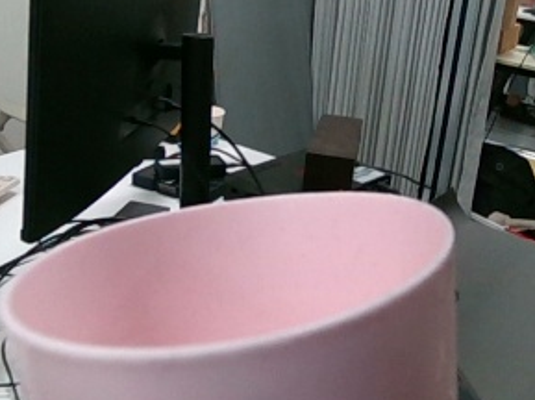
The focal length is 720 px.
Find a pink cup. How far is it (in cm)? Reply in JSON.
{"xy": [236, 369], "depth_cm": 8.3}
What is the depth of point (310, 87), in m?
2.813
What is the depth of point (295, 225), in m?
0.144
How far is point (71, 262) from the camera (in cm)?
12.4
